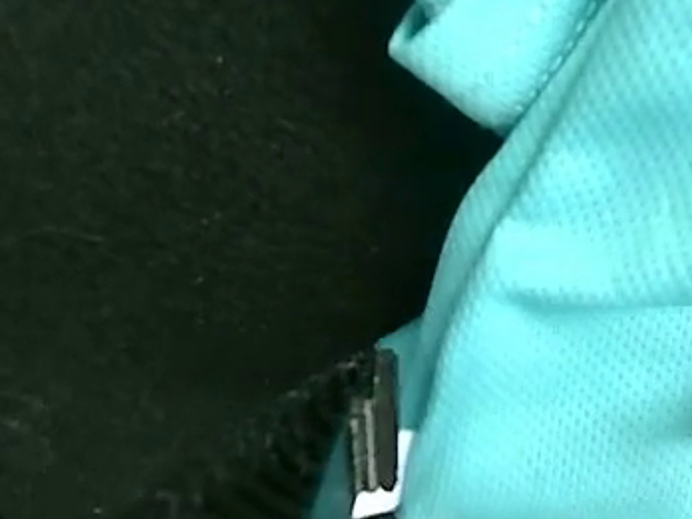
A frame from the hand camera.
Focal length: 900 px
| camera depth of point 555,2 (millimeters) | 115 |
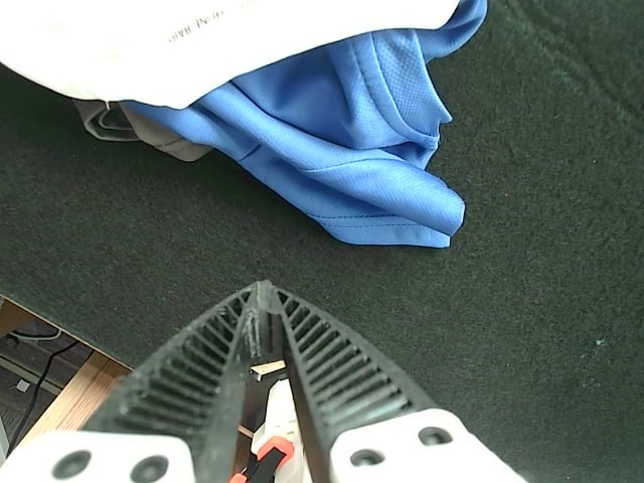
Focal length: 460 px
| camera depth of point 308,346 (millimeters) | 106 |
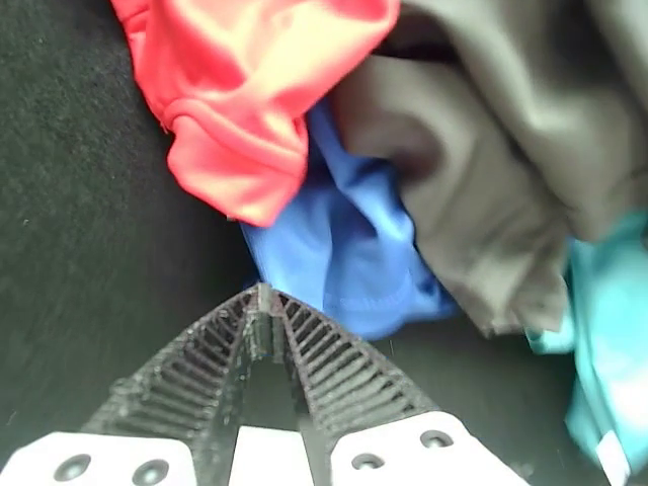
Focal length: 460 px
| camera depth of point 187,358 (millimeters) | 96 |
